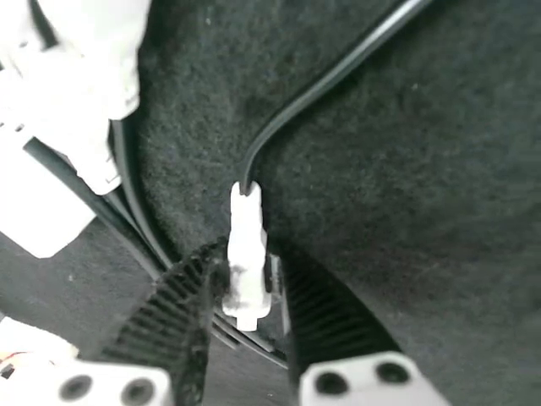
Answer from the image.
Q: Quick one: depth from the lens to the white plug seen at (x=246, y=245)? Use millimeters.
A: Around 110 millimeters.
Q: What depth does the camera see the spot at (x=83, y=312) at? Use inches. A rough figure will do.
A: The depth is 8 inches.
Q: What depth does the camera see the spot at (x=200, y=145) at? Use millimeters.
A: That's 101 millimeters.
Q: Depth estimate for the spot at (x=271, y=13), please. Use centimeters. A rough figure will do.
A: About 7 centimeters.
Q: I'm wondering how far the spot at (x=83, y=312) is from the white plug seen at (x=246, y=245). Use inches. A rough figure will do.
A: Close to 5 inches.
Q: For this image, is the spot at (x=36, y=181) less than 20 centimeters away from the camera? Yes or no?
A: Yes
